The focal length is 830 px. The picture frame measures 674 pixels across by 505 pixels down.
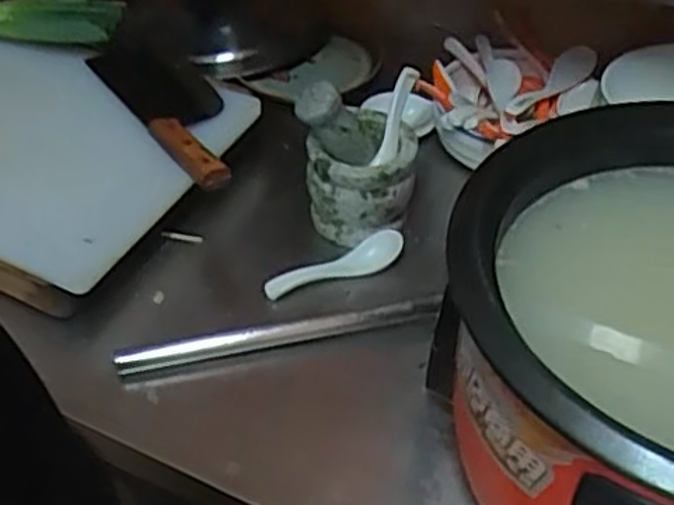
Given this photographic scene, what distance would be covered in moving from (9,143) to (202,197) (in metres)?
0.227

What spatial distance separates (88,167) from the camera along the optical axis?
0.849 m

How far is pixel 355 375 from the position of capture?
73.9 cm

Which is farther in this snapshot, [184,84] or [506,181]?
[184,84]

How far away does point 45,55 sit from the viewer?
0.982 m

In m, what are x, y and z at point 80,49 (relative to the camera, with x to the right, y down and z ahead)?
(-0.310, -0.245, 0.984)

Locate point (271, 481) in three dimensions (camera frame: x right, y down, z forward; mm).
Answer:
(-53, 183, 657)

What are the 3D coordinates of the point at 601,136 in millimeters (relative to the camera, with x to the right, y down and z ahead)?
(190, -83, 616)

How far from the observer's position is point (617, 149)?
61.4 cm

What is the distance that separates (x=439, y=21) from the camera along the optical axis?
1021 mm

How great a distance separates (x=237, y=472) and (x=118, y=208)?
291 mm

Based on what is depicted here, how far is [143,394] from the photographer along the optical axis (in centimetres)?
71.6

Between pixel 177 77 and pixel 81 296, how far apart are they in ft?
1.071

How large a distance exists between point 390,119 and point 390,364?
249 millimetres

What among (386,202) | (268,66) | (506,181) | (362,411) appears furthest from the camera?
(268,66)

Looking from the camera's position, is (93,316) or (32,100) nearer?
(93,316)

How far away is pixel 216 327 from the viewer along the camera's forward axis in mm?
755

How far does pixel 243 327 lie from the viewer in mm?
748

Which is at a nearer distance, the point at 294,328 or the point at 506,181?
the point at 506,181

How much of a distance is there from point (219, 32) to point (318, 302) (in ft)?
1.432

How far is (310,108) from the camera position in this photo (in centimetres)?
76.4

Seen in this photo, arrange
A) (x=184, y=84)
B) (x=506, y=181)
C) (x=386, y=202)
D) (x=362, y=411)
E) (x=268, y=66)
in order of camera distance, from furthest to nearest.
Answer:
(x=268, y=66)
(x=184, y=84)
(x=386, y=202)
(x=362, y=411)
(x=506, y=181)

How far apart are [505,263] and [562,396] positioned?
0.152 metres
